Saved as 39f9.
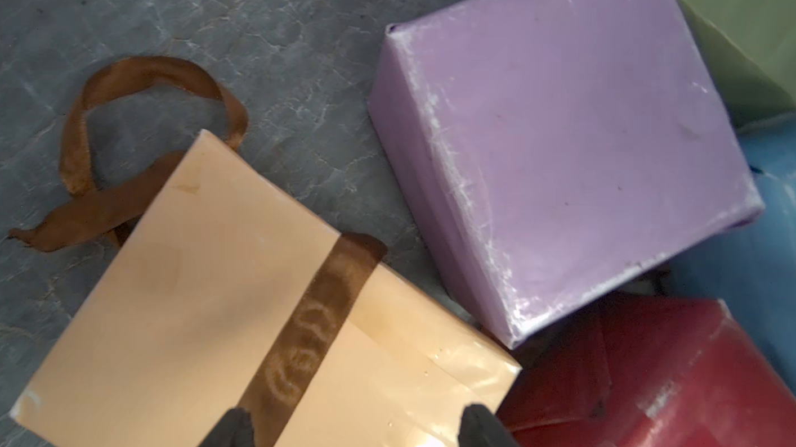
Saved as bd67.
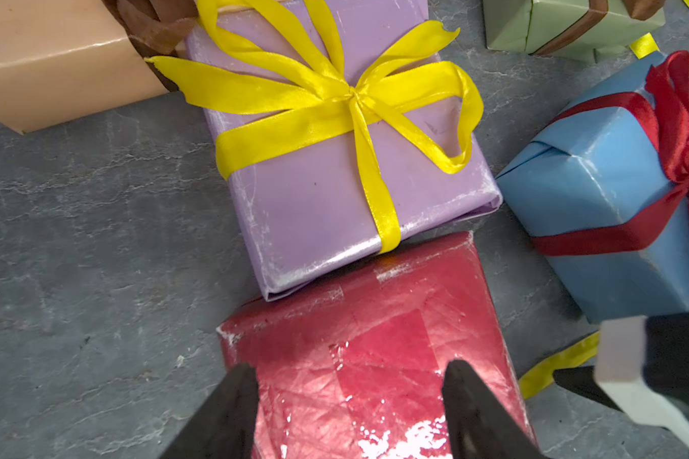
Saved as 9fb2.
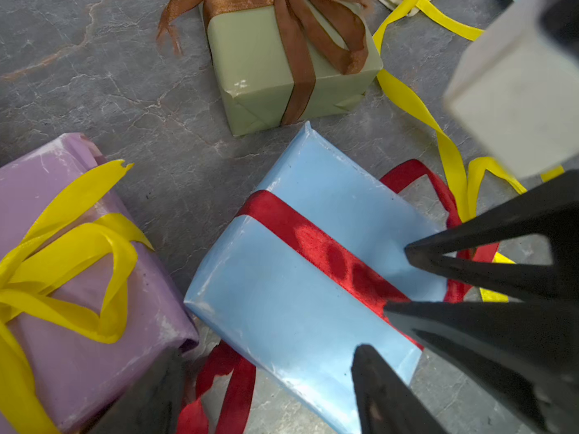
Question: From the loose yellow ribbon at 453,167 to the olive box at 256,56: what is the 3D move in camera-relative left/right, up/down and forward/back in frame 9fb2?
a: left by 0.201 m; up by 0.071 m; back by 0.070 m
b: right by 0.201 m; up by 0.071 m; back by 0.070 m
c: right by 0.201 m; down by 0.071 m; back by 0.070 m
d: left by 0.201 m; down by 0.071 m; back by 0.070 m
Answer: a: left by 0.201 m; up by 0.071 m; back by 0.070 m

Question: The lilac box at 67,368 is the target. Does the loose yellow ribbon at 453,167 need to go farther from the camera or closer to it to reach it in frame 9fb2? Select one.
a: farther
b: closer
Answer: b: closer

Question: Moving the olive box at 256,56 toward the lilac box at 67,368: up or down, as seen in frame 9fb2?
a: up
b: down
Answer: b: down

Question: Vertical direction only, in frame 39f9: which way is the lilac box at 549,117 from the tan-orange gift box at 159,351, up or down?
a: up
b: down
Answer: a: up

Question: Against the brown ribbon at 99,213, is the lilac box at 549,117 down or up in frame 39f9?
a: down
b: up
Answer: b: up

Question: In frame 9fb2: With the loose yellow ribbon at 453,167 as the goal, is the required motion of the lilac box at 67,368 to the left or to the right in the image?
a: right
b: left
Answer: a: right

